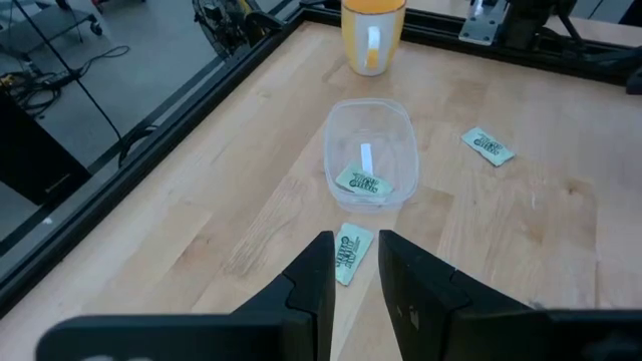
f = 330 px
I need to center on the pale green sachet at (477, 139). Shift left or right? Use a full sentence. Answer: Relative to the end effector, the pale green sachet at (477, 139) falls on the right.
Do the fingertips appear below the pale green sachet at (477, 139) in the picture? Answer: Yep.
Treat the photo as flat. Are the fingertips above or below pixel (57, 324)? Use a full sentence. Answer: The fingertips appear above pixel (57, 324) in the photo.
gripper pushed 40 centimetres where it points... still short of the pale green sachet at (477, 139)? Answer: Nope
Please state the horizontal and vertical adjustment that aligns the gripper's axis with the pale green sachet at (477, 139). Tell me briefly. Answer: Move 18.2 centimetres to the right and 3.1 centimetres down.
